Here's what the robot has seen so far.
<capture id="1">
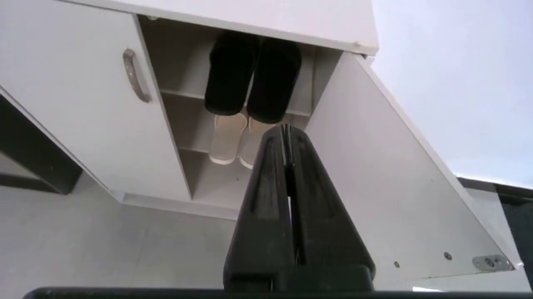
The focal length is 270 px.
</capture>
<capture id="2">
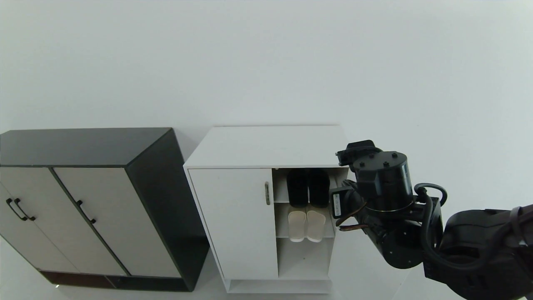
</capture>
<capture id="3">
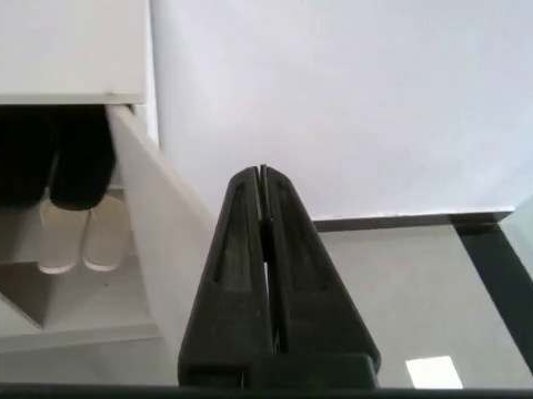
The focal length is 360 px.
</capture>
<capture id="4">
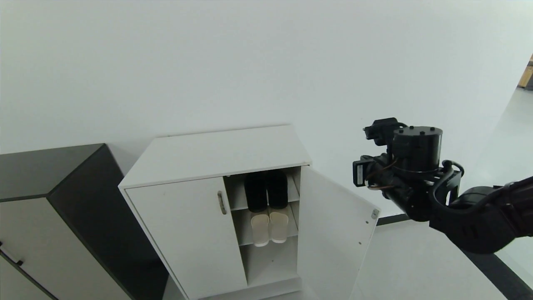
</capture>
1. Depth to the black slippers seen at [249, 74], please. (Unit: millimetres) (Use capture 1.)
Somewhere near 561 millimeters.
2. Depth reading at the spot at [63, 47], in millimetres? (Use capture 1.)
Around 393 millimeters.
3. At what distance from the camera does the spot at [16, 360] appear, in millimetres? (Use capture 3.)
The depth is 904 millimeters.
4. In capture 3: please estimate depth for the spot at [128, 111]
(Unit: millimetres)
It's about 322 millimeters away.
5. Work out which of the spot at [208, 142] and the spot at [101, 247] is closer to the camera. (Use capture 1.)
The spot at [208, 142] is the nearer one.
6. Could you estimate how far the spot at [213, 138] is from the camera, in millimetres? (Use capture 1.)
It's about 749 millimeters away.
